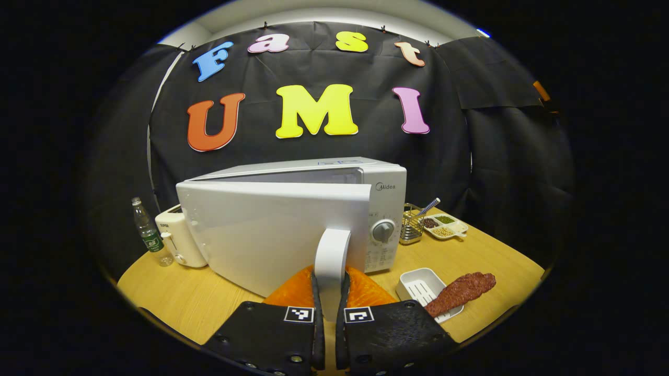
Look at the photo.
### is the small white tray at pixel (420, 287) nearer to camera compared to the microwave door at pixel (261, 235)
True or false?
false

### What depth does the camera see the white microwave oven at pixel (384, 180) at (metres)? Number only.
0.230

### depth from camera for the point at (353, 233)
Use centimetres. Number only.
12.9

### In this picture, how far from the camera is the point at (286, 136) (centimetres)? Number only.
62.2

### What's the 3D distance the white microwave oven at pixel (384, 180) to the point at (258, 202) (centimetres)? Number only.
16.9

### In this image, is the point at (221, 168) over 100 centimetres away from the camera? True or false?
false

